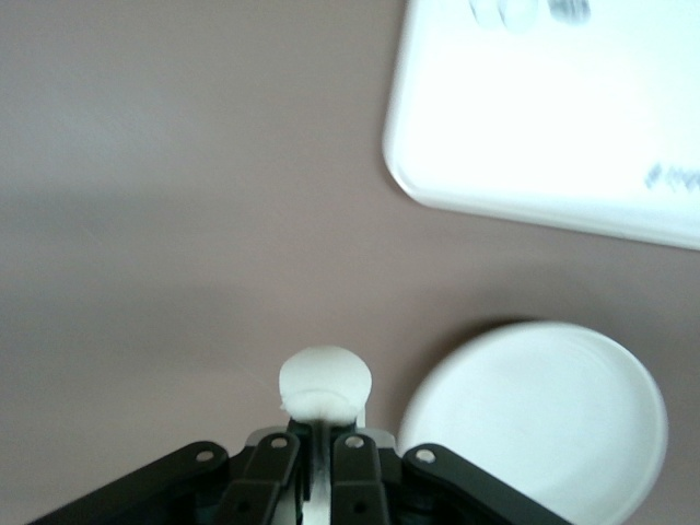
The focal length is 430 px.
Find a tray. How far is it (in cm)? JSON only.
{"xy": [558, 119], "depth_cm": 28.6}
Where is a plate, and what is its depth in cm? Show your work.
Location: (536, 421)
Endpoints: (436, 367), (663, 460)
Size in pixels = √((663 - 436)² + (460 - 367)²) = 245 px
Physical size ≈ 20.0 cm
Distance from the camera = focal length · physical size / size in pixels = 430 · 20.0 / 245 = 35.1 cm
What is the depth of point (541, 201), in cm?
29.7
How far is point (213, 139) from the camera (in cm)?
28.3
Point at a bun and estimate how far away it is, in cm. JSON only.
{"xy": [324, 381], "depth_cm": 13.9}
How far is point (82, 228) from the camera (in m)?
0.291
